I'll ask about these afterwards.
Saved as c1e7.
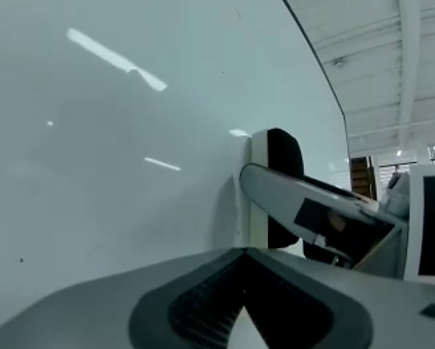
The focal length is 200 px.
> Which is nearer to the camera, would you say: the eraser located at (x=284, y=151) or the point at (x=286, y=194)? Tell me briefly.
Should be the point at (x=286, y=194).
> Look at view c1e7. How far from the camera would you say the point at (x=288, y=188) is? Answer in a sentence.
The camera is 13.2 cm from the point at (x=288, y=188).
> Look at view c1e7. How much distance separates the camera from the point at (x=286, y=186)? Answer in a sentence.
It's about 13.4 cm away.
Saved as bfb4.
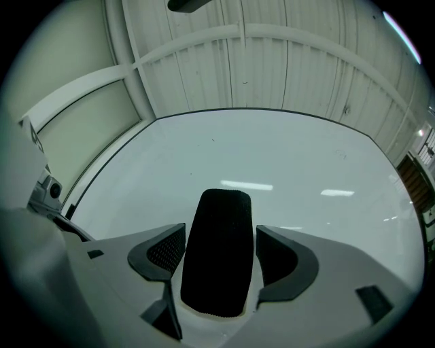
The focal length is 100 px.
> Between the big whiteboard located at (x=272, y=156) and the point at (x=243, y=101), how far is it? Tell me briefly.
About 33.1 cm, straight-line.
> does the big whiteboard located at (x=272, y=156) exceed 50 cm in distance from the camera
Nope.
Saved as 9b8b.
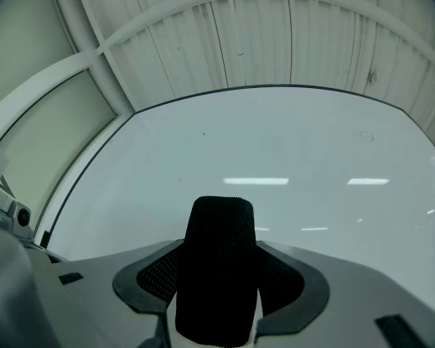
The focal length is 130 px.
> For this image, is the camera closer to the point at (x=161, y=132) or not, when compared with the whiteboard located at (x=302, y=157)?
Nope.
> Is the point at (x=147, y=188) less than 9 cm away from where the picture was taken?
Nope.
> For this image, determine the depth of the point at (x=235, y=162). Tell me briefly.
Estimated at 20.7 cm.
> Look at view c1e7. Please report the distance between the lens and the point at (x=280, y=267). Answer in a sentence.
I'd say 8.1 cm.
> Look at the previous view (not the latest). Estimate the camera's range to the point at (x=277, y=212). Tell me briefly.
About 14.0 cm.
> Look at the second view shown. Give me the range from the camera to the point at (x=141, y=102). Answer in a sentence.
I'd estimate 47.1 cm.
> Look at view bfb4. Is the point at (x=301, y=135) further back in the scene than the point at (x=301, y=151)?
Yep.
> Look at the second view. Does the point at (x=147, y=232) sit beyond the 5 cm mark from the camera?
Yep.
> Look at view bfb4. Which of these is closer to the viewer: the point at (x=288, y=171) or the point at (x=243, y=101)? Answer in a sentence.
The nearer one is the point at (x=288, y=171).
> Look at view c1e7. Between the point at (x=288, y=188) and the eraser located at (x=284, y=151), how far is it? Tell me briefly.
approx 6.1 cm
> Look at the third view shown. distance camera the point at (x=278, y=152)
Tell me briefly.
20.1 cm or so.
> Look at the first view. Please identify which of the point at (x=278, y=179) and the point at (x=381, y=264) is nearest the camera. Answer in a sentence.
I'd say the point at (x=381, y=264).
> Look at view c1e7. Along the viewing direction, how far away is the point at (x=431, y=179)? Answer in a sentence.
The depth is 6.7 cm.
